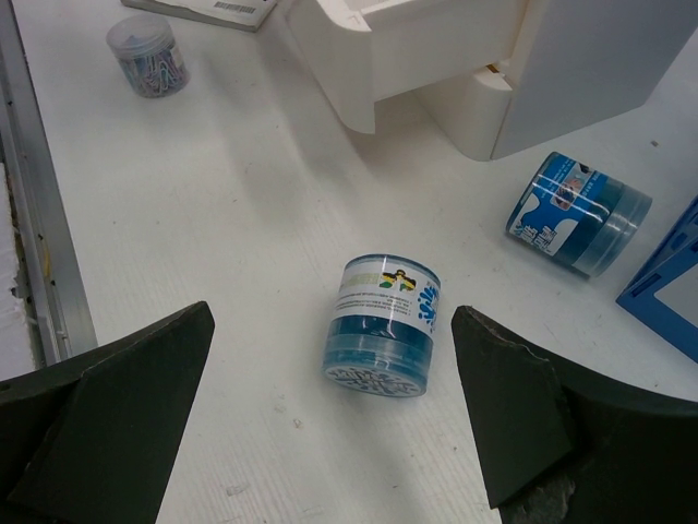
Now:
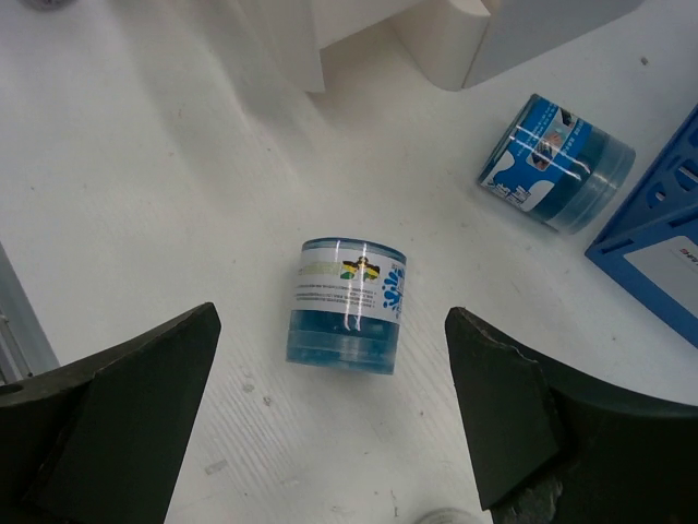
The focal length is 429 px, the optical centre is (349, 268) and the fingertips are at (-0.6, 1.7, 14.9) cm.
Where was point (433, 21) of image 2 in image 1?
[464, 100]
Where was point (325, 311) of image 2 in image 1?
[363, 315]
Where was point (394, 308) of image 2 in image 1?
[428, 322]
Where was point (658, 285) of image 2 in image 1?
[692, 323]
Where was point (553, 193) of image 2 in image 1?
[577, 232]
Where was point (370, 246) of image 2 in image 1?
[407, 262]
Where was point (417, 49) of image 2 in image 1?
[450, 127]
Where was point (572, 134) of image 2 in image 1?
[590, 180]
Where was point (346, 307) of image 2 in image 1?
[383, 312]
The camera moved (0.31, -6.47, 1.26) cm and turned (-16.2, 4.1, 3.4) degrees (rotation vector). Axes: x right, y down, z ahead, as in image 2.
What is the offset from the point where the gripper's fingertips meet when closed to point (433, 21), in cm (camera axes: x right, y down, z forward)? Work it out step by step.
Match in image 1: (464, 100)
Lens distortion: small
Without the rotation = (464, 100) rotated by (16.2, -4.1, -3.4) degrees = (433, -65)
Parallax in y = -65 - 21 = -86 px
Pixels from centre = -65 - 268 = -333 px
Depth = (focal length * move down - pixels from centre * move ahead) / parallax = (429 * (-6.47) - (-333) * 1.26) / (-86) = (-2775.63 - (-419.58)) / (-86) = -2356.05 / (-86) = 27.4 cm
Right of the camera: about 5.4 cm
Down from the camera: about -16.0 cm
Offset = (right, down, depth) - fingertips = (5.4, -16.0, 27.4) - (-0.6, 1.7, 14.9) = (6.0, -17.7, 12.5) cm
Is that point where the fingertips would close? no
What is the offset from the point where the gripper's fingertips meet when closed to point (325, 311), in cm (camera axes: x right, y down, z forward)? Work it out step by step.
Match in image 1: (363, 315)
Lens distortion: small
Without the rotation = (363, 315) rotated by (16.2, -4.1, -3.4) degrees = (331, 193)
Parallax in y = 193 - 311 = -118 px
Pixels from centre = 193 - 268 = -75 px
Depth = (focal length * move down - pixels from centre * move ahead) / parallax = (429 * (-6.47) - (-75) * 1.26) / (-118) = (-2775.63 - (-94.5)) / (-118) = -2681.13 / (-118) = 22.7 cm
Right of the camera = (x - centre x) * depth / focal length = (325 - 349) * 22.7 / 429 = -1.3 cm
Down from the camera = (y - centre y) * depth / focal length = (311 - 268) * 22.7 / 429 = 2.3 cm
Offset = (right, down, depth) - fingertips = (-1.3, 2.3, 22.7) - (-0.6, 1.7, 14.9) = (-0.7, 0.6, 7.8) cm
Is that point where the fingertips would close? no
